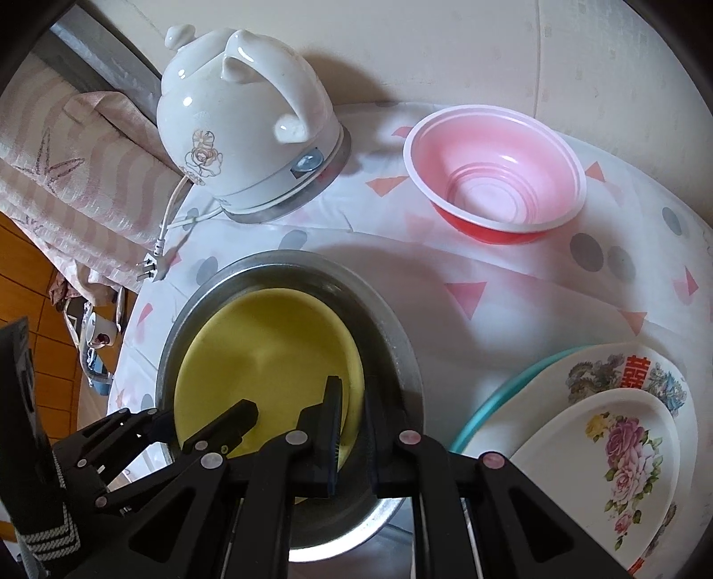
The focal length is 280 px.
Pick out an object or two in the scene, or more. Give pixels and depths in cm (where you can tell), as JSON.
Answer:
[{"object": "larger steel bowl", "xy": [392, 339], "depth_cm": 11.5}, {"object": "striped cloth", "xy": [67, 178]}, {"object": "white electric kettle", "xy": [241, 134], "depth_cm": 15.1}, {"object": "yellow bowl", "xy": [268, 352], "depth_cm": 16.2}]

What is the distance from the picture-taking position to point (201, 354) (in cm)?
15.0

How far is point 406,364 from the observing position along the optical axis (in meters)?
0.11

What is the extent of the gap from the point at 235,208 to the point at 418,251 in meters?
0.17

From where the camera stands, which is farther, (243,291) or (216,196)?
(216,196)

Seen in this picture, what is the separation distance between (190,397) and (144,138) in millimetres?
425

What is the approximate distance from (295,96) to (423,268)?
0.13 m

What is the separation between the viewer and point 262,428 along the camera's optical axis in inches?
5.91

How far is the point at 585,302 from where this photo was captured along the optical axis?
12.9cm

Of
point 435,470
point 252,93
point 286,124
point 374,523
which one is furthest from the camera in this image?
point 286,124

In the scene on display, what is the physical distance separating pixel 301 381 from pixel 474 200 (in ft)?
0.56

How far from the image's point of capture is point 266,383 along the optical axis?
0.16 metres

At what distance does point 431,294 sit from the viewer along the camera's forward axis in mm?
166

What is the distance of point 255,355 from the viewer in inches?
6.42

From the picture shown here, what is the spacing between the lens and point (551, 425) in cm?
9.3

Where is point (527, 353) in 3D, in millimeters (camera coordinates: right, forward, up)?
(105, 136, -26)

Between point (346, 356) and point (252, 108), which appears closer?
point (346, 356)

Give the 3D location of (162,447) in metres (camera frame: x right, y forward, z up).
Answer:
(-0.128, 0.138, -0.095)
